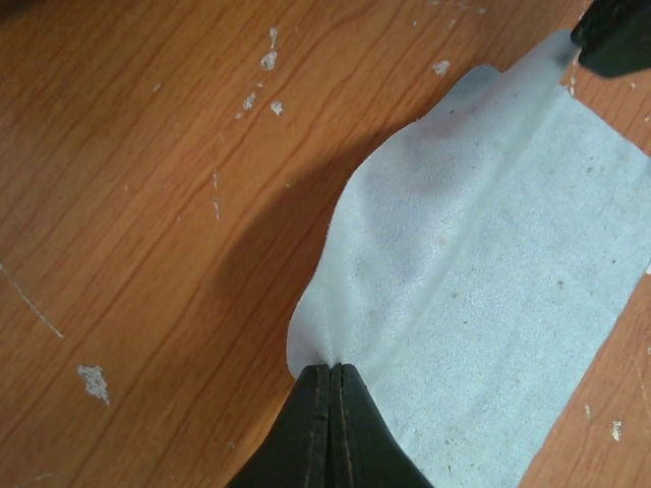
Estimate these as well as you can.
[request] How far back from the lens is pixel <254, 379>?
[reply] 121 mm
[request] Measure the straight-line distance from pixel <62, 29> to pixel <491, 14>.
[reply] 146 mm
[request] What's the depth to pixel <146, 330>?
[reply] 119 mm
